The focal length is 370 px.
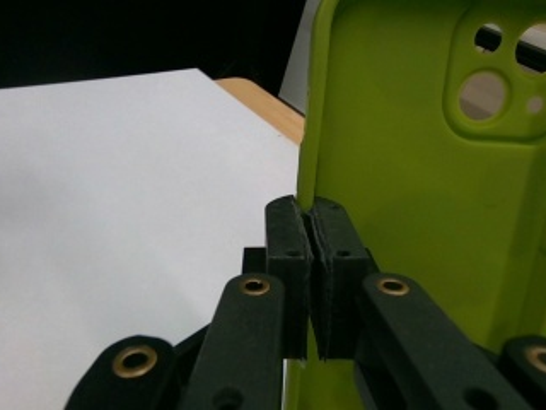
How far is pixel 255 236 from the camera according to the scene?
324 mm

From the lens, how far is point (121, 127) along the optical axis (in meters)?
0.40

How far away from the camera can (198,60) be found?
1.45 metres

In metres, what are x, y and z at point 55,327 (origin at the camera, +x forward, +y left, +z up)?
(0.225, 0.134, -0.075)

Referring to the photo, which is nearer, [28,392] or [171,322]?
[28,392]

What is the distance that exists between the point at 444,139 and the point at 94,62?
1352mm

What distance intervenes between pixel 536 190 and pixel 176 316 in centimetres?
21.6

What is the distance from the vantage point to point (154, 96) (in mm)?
472

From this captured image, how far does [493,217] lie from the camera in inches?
4.21

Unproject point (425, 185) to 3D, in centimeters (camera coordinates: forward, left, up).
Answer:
(10.4, -4.3, 0.6)

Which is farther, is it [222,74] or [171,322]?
[222,74]

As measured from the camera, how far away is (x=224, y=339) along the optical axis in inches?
2.19

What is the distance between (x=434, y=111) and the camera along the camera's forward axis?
10.0 cm

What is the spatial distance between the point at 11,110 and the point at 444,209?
0.43 m

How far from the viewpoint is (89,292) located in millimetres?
248

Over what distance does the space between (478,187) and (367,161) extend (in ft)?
0.11

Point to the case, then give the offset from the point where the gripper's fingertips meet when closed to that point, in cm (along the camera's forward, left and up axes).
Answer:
(439, 187), offset (-0.8, -3.9, 1.1)
